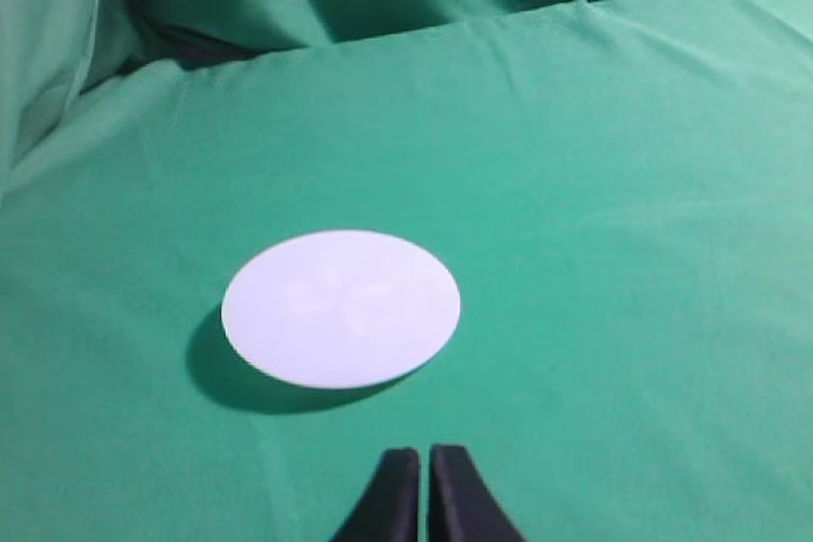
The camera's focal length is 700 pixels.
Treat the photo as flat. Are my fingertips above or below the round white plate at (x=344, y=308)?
The fingertips appear below the round white plate at (x=344, y=308) in the photo.
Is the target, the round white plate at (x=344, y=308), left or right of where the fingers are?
It's left for the round white plate at (x=344, y=308).
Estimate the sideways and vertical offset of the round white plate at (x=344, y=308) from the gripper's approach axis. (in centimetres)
Shift 3.9 cm left and 4.7 cm down.
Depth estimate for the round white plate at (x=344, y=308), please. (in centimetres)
It's about 34.4 cm away.
